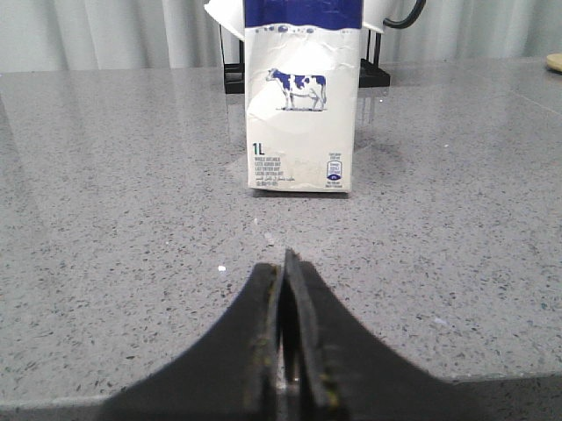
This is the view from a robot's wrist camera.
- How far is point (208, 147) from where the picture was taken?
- Roughly 40.1cm
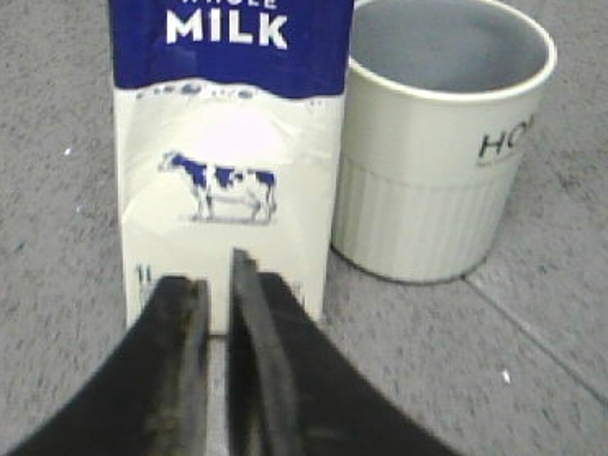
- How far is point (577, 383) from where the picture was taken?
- Roughly 30.9cm
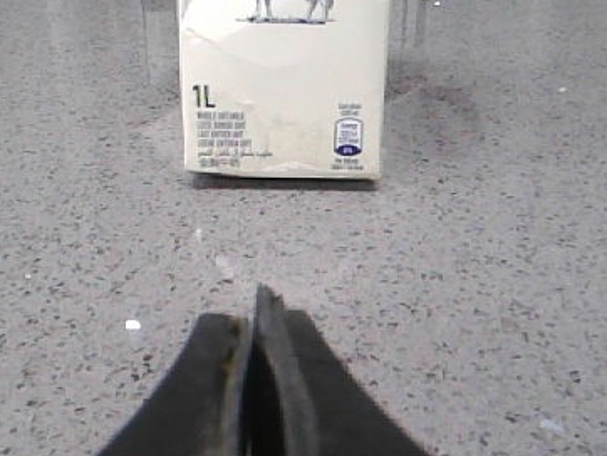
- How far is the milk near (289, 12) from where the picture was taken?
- Roughly 27.4cm
